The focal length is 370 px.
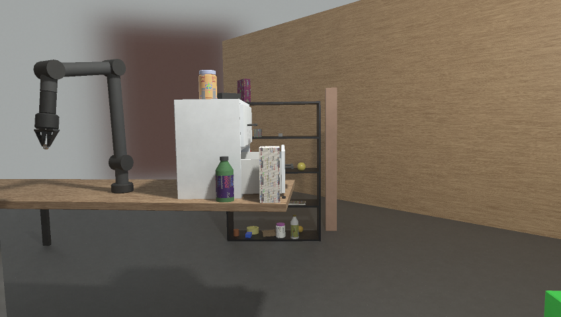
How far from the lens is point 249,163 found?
131.4cm

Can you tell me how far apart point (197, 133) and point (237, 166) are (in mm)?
181

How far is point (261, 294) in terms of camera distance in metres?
2.21

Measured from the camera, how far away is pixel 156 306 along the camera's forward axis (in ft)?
6.86

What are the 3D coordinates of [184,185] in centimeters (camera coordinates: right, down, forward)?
(-34.0, 9.5, 130.1)

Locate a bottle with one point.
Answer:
[224,181]

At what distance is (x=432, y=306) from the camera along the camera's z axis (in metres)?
2.06

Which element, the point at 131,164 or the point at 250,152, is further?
the point at 250,152

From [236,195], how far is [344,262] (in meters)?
1.66

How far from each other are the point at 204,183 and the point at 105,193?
1.432ft

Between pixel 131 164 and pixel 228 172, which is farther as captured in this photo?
pixel 131 164

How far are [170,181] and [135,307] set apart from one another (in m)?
0.87

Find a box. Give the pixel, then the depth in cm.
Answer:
[269,174], 121.6 cm

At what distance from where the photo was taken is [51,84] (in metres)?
1.17

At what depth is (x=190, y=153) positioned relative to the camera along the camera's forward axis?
1.29 meters

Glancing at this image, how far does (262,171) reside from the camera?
1.21 metres

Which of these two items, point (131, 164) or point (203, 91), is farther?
point (131, 164)

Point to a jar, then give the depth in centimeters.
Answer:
[208, 84], 132.9 centimeters

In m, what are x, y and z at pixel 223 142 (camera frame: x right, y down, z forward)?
(-0.197, -0.054, 1.286)

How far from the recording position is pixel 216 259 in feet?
9.15
